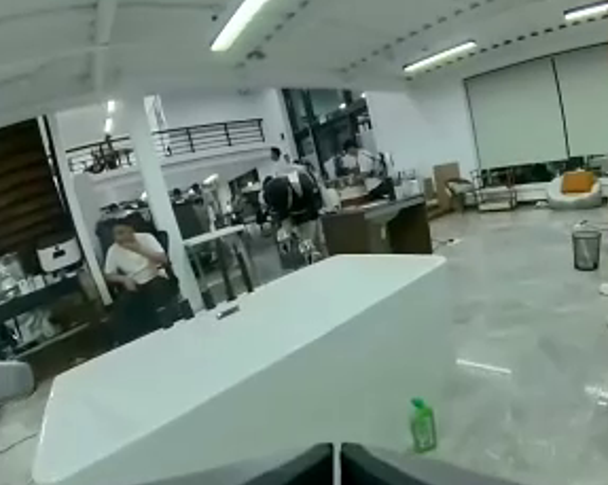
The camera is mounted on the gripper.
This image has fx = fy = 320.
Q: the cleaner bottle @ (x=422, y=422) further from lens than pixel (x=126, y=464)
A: yes
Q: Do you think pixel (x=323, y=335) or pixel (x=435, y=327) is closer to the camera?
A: pixel (x=323, y=335)
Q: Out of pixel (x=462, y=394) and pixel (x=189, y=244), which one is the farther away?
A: pixel (x=189, y=244)
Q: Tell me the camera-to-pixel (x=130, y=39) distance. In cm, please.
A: 283.3 centimetres
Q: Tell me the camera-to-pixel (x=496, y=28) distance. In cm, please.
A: 399.3 centimetres
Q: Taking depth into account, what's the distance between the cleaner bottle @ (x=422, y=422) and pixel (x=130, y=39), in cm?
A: 390.9 centimetres
